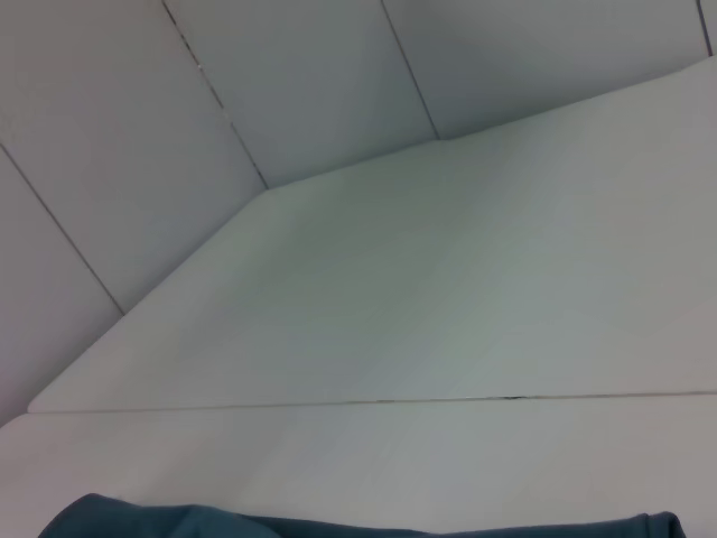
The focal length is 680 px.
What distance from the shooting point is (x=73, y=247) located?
1.007 metres

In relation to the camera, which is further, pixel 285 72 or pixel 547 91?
pixel 285 72

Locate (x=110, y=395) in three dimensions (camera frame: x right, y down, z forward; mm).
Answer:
(-300, 145, 807)

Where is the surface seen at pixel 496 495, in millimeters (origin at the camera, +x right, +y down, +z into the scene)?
(77, 130, 398)

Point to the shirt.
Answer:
(337, 530)

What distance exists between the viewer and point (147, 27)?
1115 millimetres

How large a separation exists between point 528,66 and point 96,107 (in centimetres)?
64.0

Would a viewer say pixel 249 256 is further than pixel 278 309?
Yes

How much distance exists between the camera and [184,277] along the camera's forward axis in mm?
1061

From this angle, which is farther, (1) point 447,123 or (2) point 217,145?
(2) point 217,145

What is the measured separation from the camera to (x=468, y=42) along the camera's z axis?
94.7 cm

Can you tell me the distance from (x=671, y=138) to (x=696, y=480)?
44.9 centimetres

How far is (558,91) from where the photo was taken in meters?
0.932

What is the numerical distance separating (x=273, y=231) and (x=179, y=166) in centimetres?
23.2

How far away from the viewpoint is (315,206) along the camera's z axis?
1.058m

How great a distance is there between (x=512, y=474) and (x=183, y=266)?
82.1cm

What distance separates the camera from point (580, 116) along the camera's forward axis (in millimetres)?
871

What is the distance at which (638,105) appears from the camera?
81.6 centimetres
